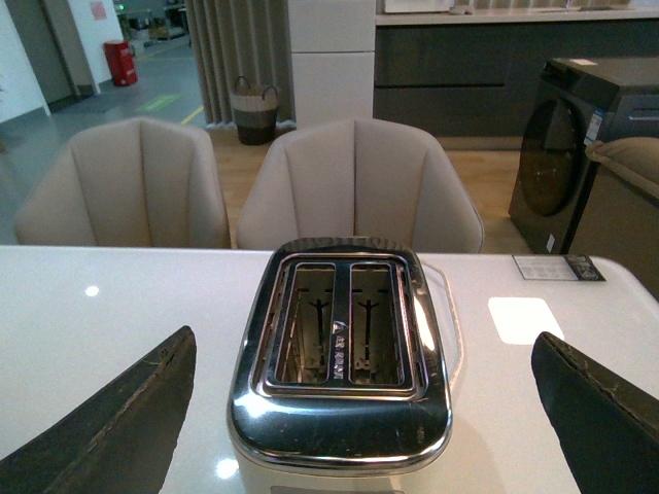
### Give me the range from the camera to the toaster located at <340, 420>. Measure in inches. Format: JSON
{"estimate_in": 10.1}

### What's the distance to the surface at <309, 469> from the camera position (inches)? Format: JSON
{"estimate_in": 9.6}

### Depth reading at the surface at <435, 369> (inches)? Format: JSON
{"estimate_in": 11.4}

### Depth reading at the surface at <118, 415> (inches)? Format: JSON
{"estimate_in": 2.7}

### How long would a straight line from the surface at <171, 356> to the toaster located at <340, 420> be (inches)? Format: JSON
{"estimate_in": 7.7}

### Say the depth of the surface at <318, 463>. Measure in inches. Format: JSON
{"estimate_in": 9.5}

